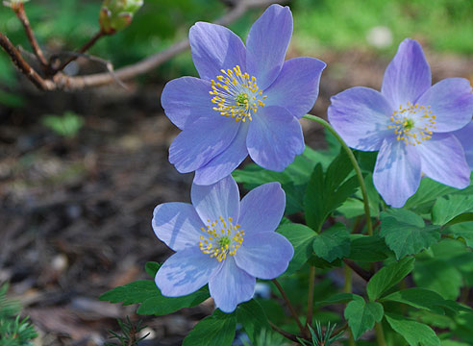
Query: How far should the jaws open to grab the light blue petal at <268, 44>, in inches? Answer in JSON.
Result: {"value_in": 0.4}
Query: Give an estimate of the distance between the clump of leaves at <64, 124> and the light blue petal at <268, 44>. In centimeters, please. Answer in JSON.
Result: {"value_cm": 21.0}
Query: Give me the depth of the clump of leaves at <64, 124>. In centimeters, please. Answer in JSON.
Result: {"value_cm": 36.2}
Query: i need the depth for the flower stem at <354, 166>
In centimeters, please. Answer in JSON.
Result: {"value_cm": 17.5}
